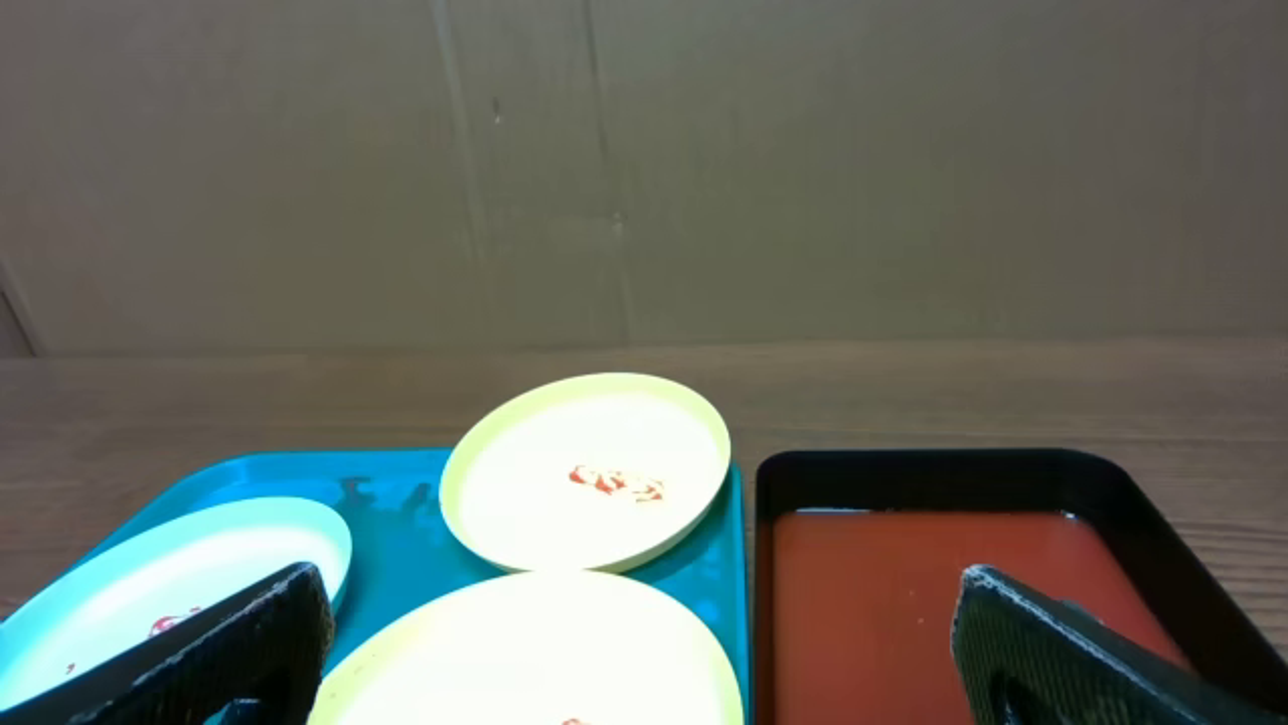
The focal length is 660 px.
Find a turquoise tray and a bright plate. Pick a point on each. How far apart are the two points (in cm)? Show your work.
Turquoise tray: at (377, 484), depth ≈ 47.1 cm
Bright plate: at (584, 474), depth ≈ 42.9 cm
Difference in the image plane ≈ 15.4 cm
Depth difference = 47.1 - 42.9 = 4.2 cm
Total distance = √(difference in the image plane² + depth difference²) = √(15.4² + 4.2²) = 16.0 cm
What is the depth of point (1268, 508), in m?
0.350
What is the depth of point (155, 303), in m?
0.782
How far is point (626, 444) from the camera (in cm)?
45.0
